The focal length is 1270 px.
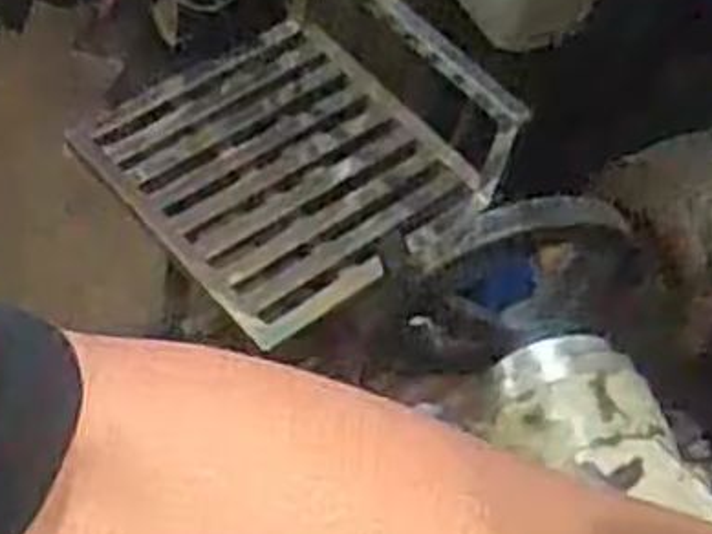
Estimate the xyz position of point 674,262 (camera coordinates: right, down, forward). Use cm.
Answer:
(35.8, -0.5, 146.9)

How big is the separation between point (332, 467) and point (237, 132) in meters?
0.984

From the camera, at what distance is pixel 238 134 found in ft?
4.364

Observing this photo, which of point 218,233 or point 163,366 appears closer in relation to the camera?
point 163,366

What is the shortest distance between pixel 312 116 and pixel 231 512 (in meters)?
1.018

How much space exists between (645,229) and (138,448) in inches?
45.36

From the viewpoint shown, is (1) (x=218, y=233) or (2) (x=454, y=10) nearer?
(1) (x=218, y=233)

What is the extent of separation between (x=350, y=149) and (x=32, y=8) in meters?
1.407

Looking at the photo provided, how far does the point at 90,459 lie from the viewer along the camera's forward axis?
0.358 meters

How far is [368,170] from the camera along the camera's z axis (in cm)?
133.4

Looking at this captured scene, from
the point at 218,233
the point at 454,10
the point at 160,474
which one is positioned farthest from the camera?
the point at 454,10

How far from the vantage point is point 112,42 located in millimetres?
2464

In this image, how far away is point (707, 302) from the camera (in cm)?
151.0

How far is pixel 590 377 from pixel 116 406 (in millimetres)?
403

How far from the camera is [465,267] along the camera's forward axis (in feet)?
2.542

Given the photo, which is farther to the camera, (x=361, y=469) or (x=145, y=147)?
(x=145, y=147)

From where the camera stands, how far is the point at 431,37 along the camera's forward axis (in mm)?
1342

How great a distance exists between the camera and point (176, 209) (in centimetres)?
126.8

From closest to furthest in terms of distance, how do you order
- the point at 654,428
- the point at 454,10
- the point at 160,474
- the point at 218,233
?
the point at 160,474 < the point at 654,428 < the point at 218,233 < the point at 454,10

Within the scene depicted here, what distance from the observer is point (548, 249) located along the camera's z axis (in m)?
0.758

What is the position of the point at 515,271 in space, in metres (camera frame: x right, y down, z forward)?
(0.094, 0.003, 0.767)

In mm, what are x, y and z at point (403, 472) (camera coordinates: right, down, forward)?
(14, 62, 383)

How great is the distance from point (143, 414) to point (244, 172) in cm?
95.0
